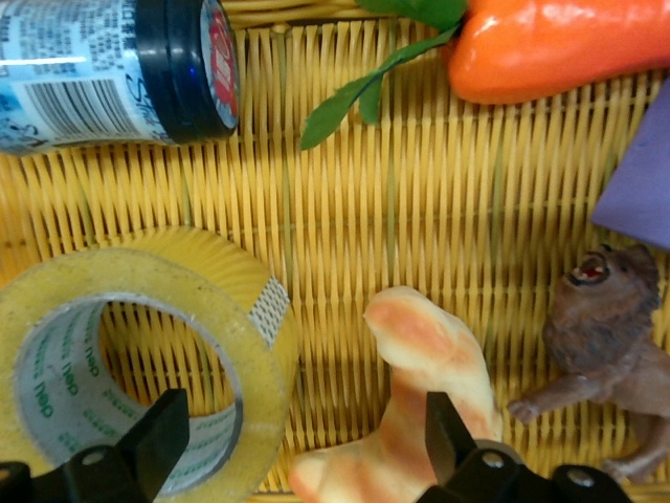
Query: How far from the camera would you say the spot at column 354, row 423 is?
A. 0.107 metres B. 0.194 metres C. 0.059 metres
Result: B.
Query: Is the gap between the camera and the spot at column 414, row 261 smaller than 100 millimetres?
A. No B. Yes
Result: A.
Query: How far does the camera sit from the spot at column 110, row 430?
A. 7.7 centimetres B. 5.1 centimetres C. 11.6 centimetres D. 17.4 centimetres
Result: D.
